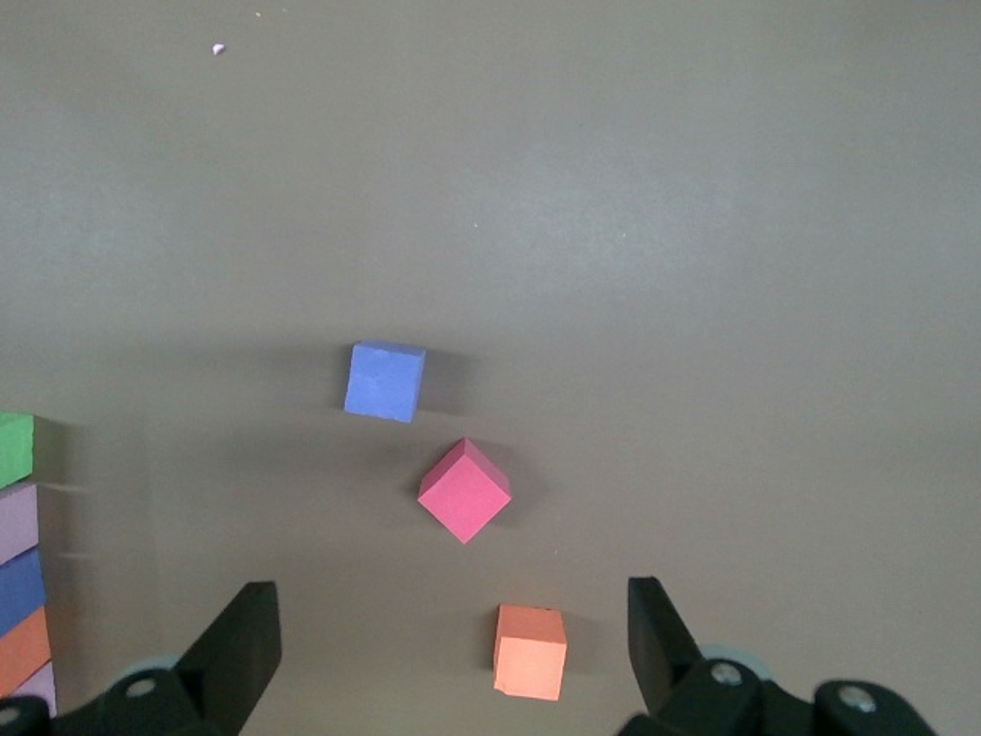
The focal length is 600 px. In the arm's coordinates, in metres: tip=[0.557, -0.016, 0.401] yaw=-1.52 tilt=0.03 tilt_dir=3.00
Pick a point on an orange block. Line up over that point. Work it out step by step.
Orange block: pixel (529, 647)
Spot straight below the gripper: (480, 372)
Offset right in the picture ≈ 0.041 m
Offset up in the picture ≈ -0.250 m
Picture right, in the arm's axes = (cos(yaw), sin(yaw)) = (cos(-1.52), sin(-1.52)) = (0.051, -0.999)
Picture up, in the arm's axes = (-sin(yaw), cos(yaw)) = (0.999, 0.051)
Move = offset right × picture right + offset up × picture up = 0.041 × (0.051, -0.999) + (-0.250) × (0.999, 0.051) = (-0.248, -0.054) m
New position = tip + move = (0.557, -0.016) + (-0.248, -0.054) = (0.309, -0.070) m
Distance to move = √((-0.248)² + (-0.054)²) = 0.254 m
Lined up to begin with (within 0.02 m)? 0.254 ≥ 0.02, so no
